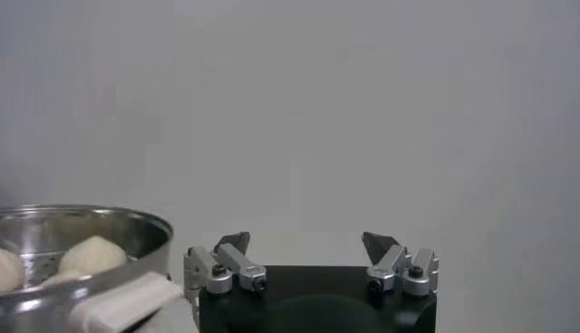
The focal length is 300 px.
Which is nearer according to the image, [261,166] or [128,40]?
[261,166]

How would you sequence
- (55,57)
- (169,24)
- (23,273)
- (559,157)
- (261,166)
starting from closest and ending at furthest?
(23,273) < (559,157) < (261,166) < (169,24) < (55,57)

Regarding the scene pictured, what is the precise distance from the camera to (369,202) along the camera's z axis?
50.3 centimetres

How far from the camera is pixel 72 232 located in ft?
1.438

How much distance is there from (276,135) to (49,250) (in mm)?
392

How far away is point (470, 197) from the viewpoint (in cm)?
44.9

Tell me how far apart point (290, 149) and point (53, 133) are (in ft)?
2.112

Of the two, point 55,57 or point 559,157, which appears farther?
point 55,57

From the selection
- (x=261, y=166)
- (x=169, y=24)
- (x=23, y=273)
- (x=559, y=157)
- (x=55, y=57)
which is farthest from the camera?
(x=55, y=57)

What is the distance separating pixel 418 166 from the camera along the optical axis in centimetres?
47.2

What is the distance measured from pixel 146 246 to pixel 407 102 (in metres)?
0.453

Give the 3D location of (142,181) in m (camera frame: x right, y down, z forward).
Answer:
(-0.338, 0.031, 0.663)

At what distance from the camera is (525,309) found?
43.2cm

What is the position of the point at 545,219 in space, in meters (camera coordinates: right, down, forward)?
(0.358, 0.073, 0.418)

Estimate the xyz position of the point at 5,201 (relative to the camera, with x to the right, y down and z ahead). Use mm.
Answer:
(-788, 92, 808)

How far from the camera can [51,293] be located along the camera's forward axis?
0.738ft

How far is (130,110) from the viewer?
26.45 inches

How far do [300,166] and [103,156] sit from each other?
1.604 ft

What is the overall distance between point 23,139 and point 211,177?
1.939 ft

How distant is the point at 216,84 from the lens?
1.974 ft

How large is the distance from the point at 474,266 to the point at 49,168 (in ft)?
3.181

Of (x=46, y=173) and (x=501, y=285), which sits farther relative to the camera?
(x=46, y=173)

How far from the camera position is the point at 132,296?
0.862 feet
